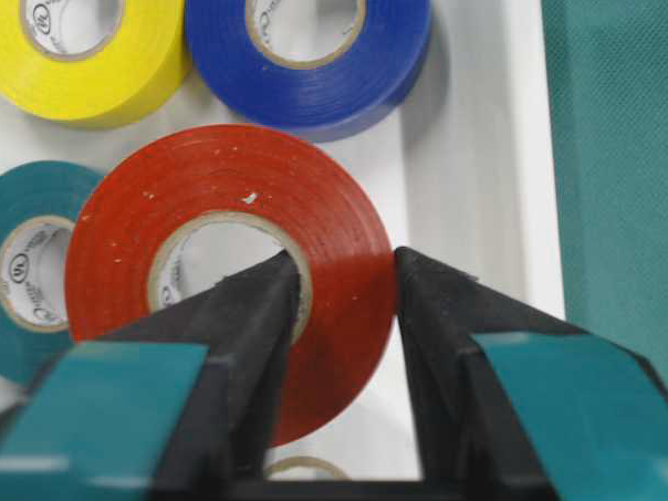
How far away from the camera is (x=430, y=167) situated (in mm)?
221

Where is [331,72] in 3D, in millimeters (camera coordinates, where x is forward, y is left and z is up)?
(202, 1, 51)

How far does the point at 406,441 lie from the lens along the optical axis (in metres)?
0.207

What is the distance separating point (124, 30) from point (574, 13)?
139 mm

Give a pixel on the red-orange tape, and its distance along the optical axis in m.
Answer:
(218, 197), 0.136 m

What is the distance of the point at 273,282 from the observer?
0.407ft

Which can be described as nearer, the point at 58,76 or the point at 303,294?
the point at 303,294

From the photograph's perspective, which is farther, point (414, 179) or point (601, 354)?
point (414, 179)

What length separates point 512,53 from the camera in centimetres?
18.1

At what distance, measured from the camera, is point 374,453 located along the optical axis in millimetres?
203

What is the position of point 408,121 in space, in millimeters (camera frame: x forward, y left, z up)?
(222, -24, 41)

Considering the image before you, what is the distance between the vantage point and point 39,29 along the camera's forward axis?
0.731ft

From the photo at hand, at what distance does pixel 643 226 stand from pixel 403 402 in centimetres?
9.0

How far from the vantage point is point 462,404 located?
9.6cm

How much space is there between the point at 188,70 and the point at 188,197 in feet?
0.347

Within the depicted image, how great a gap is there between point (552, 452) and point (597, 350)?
0.017 m

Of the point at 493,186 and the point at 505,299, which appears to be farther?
the point at 493,186

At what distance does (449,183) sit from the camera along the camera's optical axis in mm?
220
